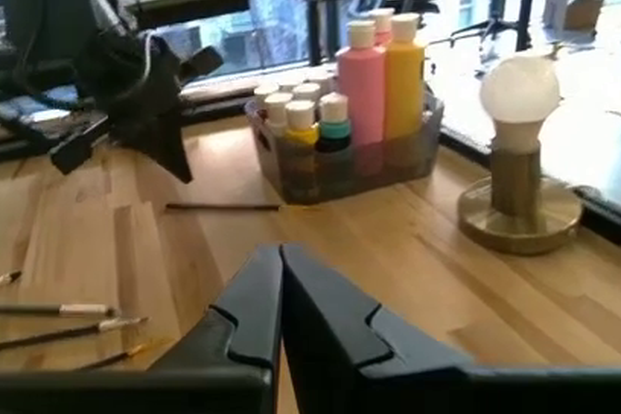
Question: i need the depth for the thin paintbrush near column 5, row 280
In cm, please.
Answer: I'd estimate 46 cm.

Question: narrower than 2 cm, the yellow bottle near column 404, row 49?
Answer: Nope

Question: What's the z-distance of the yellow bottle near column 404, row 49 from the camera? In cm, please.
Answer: 50 cm or so.

